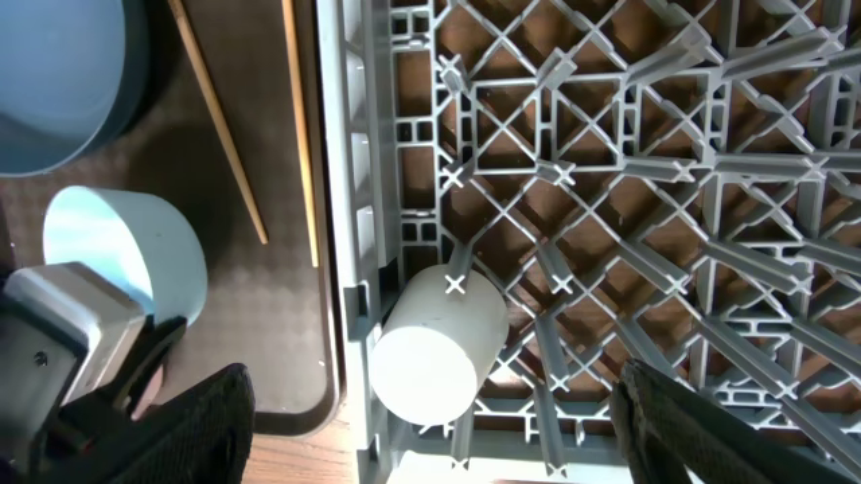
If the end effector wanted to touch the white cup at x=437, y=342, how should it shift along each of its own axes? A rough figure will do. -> Measured from the fingertips in the gripper frame, the white cup at x=437, y=342 lies 0.01 m right, 0.07 m down and 0.11 m forward.
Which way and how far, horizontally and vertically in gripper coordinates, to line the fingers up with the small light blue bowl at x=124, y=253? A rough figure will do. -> Move the gripper 0.18 m left and 0.04 m down.
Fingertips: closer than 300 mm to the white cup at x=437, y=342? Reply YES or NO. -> YES
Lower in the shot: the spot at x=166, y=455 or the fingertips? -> In the shot, the spot at x=166, y=455 appears lower than the fingertips.
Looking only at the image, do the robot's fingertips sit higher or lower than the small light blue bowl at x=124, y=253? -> In the image, the robot's fingertips appear lower than the small light blue bowl at x=124, y=253.
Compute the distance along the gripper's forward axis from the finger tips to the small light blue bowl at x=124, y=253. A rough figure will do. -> The small light blue bowl at x=124, y=253: 0.16 m.
